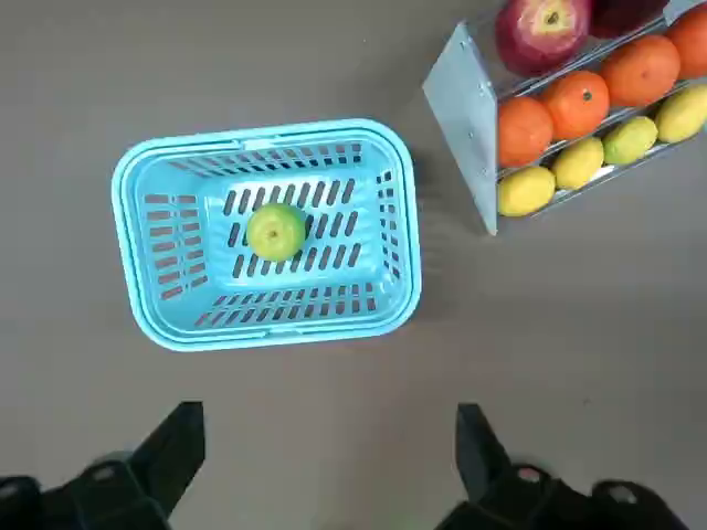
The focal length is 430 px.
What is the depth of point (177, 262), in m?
0.548
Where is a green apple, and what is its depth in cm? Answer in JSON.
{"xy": [274, 232], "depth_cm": 57.1}
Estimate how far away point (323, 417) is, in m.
0.682
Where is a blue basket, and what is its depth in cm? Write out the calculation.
Position in the image: (407, 236)
Opposite edges: (120, 249), (417, 223)
Span in the image = √((417 - 120)² + (249 - 223)²) = 298 px
Real span ≈ 32.0 cm
Depth = focal length × real span / span in the image = 430 × 32.0 / 298 = 46.2 cm
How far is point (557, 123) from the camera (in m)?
0.471
